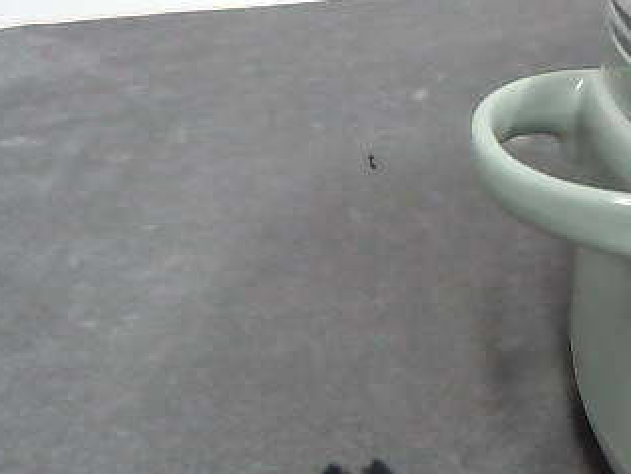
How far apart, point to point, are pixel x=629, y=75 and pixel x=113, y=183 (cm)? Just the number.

34.7

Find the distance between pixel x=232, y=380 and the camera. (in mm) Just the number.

339

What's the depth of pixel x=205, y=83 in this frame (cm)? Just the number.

61.6

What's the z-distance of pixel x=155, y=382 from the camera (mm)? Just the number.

344

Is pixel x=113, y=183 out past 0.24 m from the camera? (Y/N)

Y.

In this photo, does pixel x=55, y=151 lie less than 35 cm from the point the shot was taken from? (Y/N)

N.

